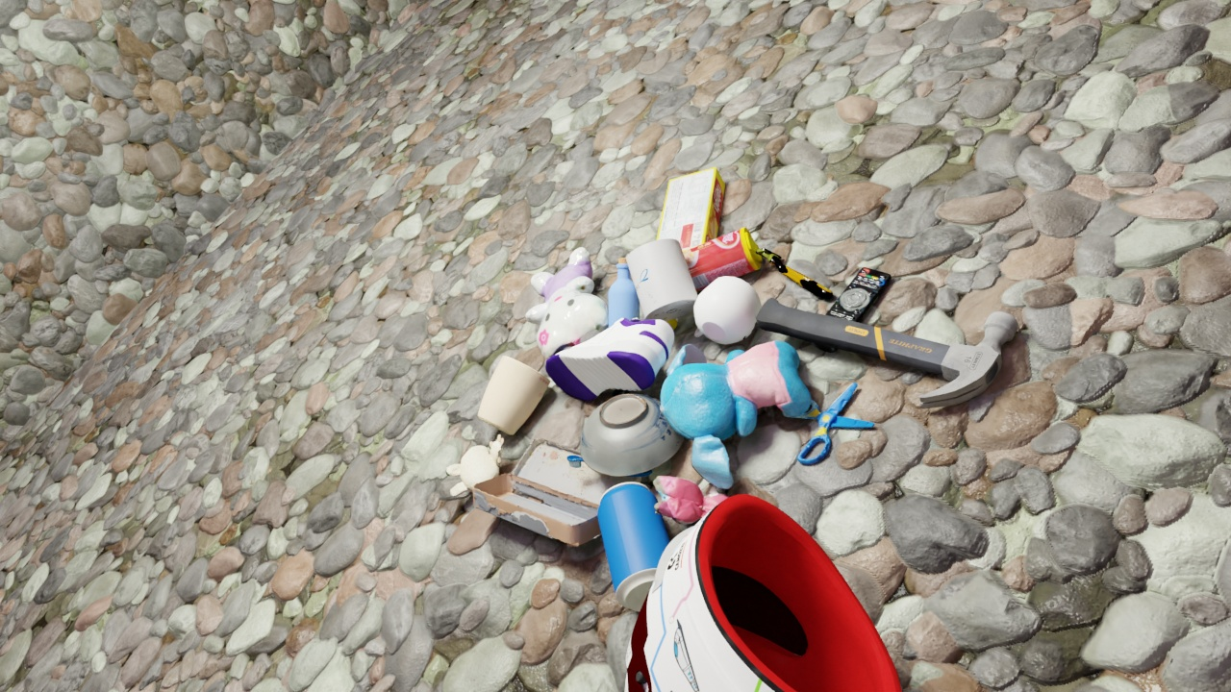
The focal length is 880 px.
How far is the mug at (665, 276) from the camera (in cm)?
131.0
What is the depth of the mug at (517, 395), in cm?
138.1
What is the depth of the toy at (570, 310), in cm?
143.7
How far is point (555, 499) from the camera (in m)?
1.183
